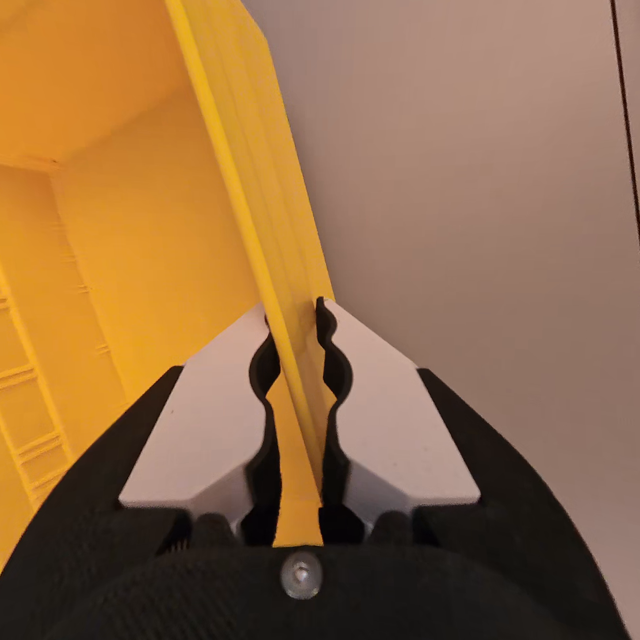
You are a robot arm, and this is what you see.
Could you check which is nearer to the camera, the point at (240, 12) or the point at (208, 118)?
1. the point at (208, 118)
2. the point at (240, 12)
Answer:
1
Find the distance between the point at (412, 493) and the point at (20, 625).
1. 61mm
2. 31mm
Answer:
1
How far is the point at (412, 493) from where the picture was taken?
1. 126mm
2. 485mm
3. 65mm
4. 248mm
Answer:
3
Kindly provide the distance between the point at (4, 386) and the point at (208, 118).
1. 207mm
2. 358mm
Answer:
1
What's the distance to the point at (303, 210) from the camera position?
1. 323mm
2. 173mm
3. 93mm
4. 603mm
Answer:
2
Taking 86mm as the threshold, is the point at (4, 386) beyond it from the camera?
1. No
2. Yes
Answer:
2
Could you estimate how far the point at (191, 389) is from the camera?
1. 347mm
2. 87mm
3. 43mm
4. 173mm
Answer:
2
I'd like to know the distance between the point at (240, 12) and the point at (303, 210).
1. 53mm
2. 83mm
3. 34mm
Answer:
2
